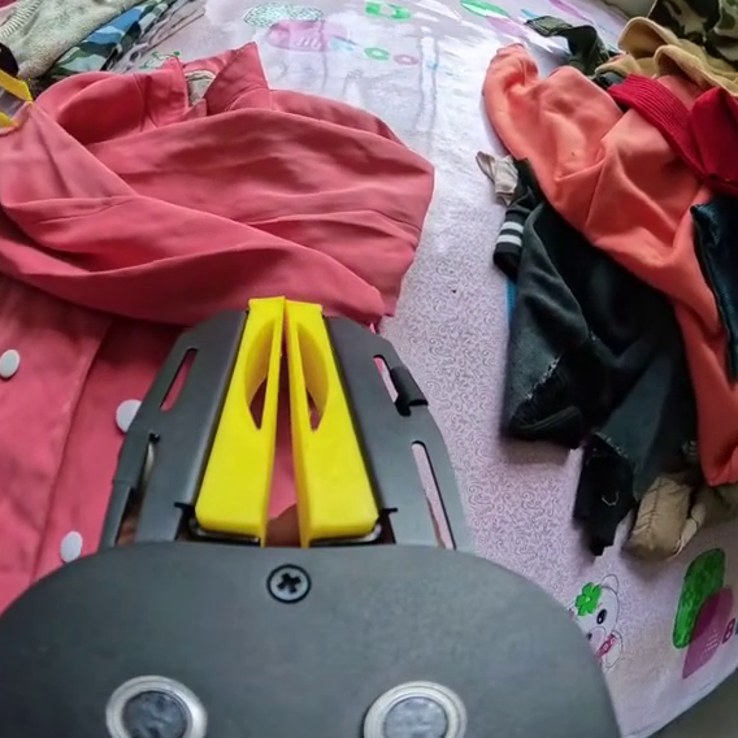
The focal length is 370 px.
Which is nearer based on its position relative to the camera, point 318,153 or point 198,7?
point 318,153

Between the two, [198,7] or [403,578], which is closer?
[403,578]

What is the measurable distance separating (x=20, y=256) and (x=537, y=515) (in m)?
0.614

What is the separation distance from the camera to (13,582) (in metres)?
0.205

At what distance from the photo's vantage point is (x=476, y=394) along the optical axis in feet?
1.275

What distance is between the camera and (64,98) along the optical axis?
0.271 metres

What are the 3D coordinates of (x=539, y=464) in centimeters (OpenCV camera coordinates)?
(18.7, 10.6, 38.3)

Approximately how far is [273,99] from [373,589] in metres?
0.538

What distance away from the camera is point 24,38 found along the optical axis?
253 mm

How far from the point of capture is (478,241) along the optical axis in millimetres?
442

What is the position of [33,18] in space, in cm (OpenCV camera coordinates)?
(-58.7, -63.8, 25.2)

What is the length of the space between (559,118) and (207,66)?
0.544 metres

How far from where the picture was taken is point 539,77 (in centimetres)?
61.3

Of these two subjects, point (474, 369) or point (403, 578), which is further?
point (474, 369)

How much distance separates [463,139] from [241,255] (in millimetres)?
429

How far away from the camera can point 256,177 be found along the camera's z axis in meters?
0.347

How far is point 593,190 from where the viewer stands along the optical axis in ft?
1.256

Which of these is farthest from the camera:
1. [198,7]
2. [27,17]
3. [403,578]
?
[198,7]

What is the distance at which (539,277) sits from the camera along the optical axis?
395 millimetres

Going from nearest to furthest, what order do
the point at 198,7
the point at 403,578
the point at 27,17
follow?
the point at 403,578 < the point at 27,17 < the point at 198,7

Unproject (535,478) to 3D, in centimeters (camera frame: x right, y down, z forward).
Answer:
(18.2, 12.0, 37.8)

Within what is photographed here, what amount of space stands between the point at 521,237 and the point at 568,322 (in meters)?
0.128

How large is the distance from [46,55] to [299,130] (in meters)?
0.492
